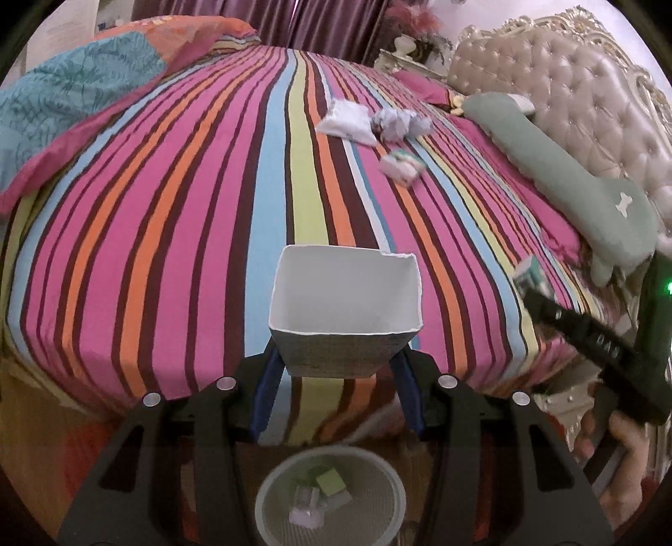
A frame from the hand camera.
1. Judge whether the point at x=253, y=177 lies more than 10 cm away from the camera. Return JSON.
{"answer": true}
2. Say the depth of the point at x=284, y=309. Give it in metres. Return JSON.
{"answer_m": 0.081}
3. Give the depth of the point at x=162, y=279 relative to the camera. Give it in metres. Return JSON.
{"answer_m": 0.162}
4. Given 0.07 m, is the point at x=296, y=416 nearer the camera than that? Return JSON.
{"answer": false}
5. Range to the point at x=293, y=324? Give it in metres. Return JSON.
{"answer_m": 0.080}
